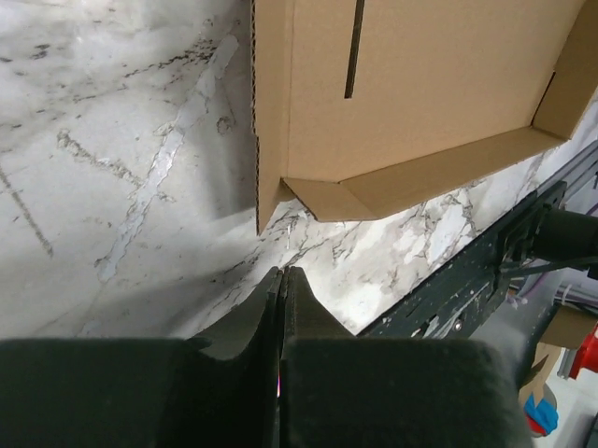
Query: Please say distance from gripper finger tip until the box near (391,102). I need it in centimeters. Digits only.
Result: 9.5
